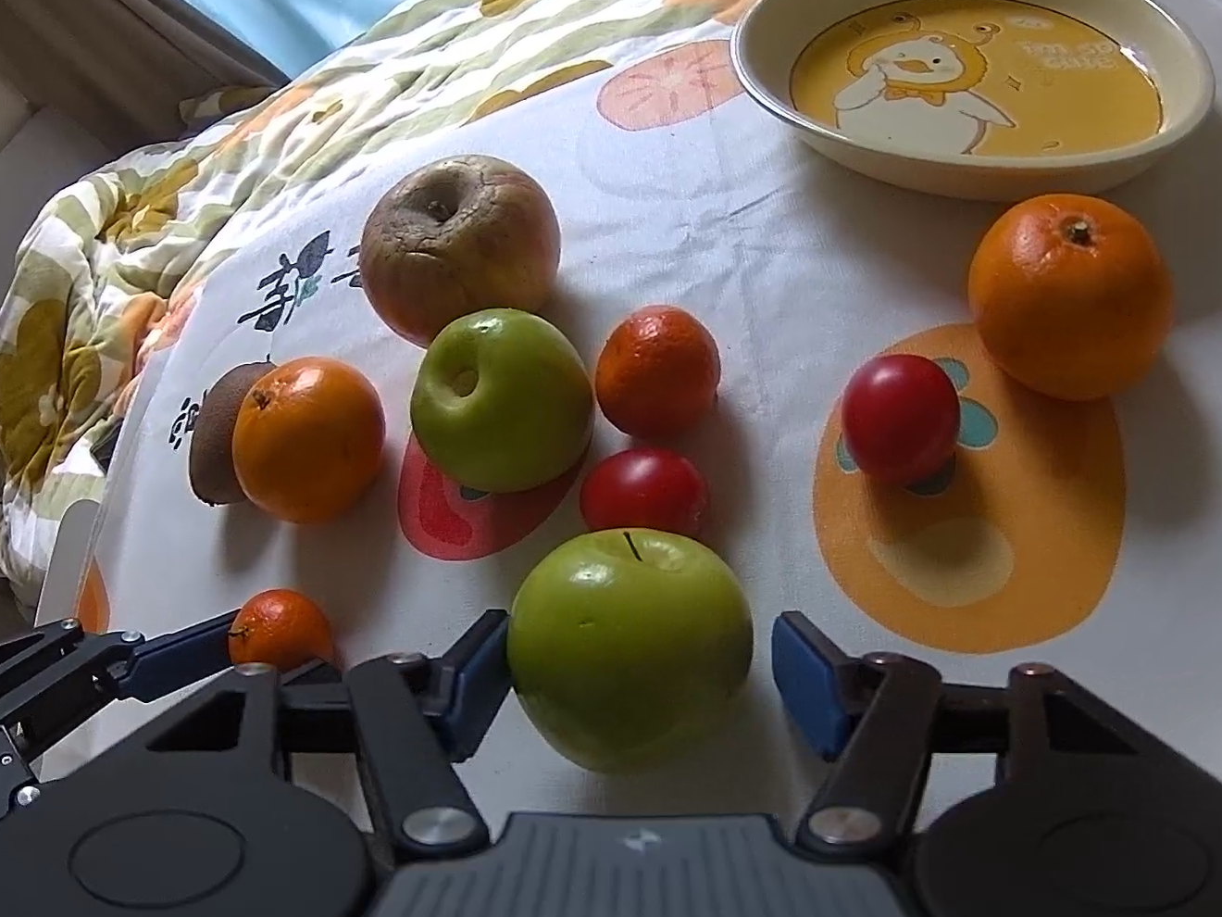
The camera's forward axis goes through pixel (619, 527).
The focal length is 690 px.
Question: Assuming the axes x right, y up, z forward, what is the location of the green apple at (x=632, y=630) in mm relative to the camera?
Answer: (-1, -29, 117)

